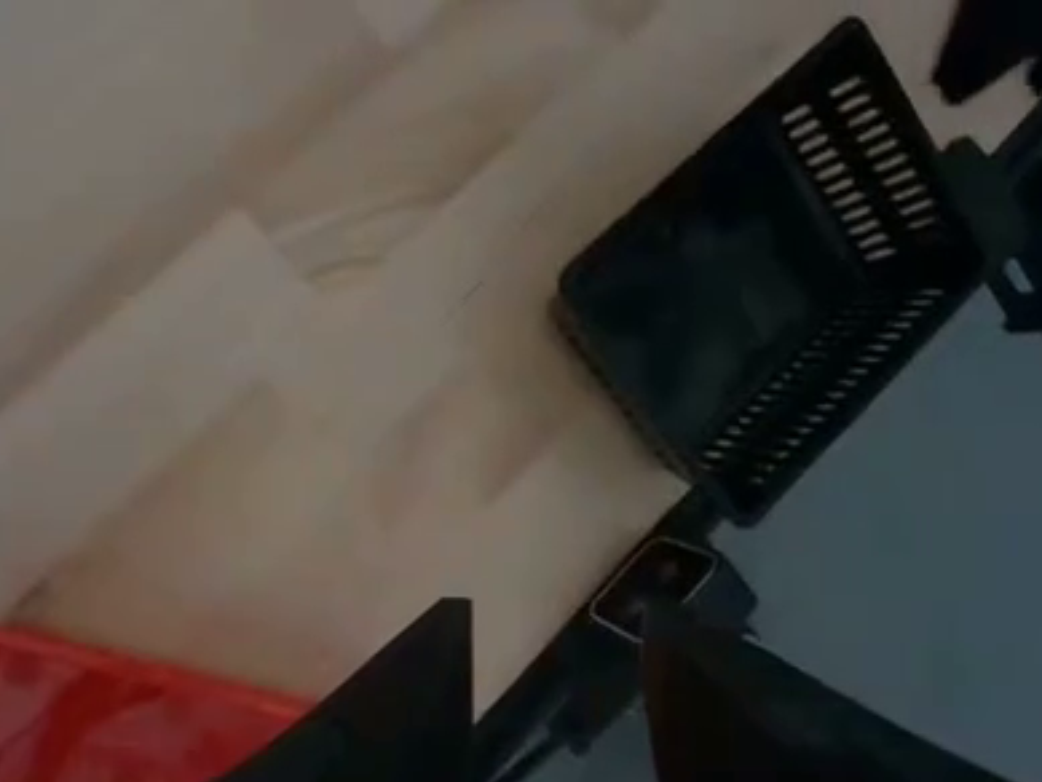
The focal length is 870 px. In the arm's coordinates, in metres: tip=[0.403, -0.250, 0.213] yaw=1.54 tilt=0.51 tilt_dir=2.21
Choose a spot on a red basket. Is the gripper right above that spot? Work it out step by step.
Red basket: pixel (28, 721)
Spot straight below the gripper: (280, 524)
Gap right in the image ≈ -0.080 m
Gap up in the image ≈ -0.061 m
Image right, in the arm's axes = (cos(yaw), sin(yaw)) = (cos(1.54), sin(1.54)) = (0.031, 1.000)
Image up, in the arm's axes = (-sin(yaw), cos(yaw)) = (-1.000, 0.031)
Move = gap right × image right + gap up × image up = -0.080 × (0.031, 1.000) + (-0.061) × (-1.000, 0.031) = (0.059, -0.082) m
New position = tip + move = (0.403, -0.250) + (0.059, -0.082) = (0.462, -0.332) m
Distance to move = √(0.059² + (-0.082)²) = 0.101 m
Lined up (within 0.02 m)? 0.101 ≥ 0.02, so no
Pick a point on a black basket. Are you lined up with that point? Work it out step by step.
Black basket: pixel (759, 295)
Spot straight below the gripper: (280, 524)
Gap right in the image ≈ 0.192 m
Gap up in the image ≈ 0.089 m
Image right, in the arm's axes = (cos(yaw), sin(yaw)) = (cos(1.54), sin(1.54)) = (0.031, 1.000)
Image up, in the arm's axes = (-sin(yaw), cos(yaw)) = (-1.000, 0.031)
Move = gap right × image right + gap up × image up = 0.192 × (0.031, 1.000) + 0.089 × (-1.000, 0.031) = (-0.083, 0.195) m
New position = tip + move = (0.403, -0.250) + (-0.083, 0.195) = (0.320, -0.055) m
Distance to move = √((-0.083)² + 0.195²) = 0.212 m
Lined up (within 0.02 m)? 0.212 ≥ 0.02, so no
